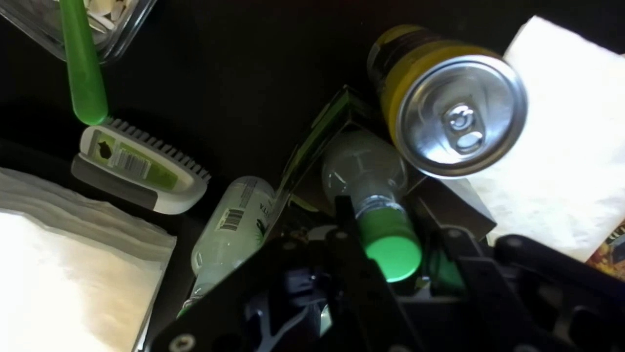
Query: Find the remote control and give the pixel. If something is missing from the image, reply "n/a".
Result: n/a
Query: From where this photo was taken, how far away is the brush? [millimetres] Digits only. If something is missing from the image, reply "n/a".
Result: 293
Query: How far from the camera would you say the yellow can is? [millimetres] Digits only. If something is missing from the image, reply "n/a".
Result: 152
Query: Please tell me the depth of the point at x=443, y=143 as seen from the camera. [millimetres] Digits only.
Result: 159
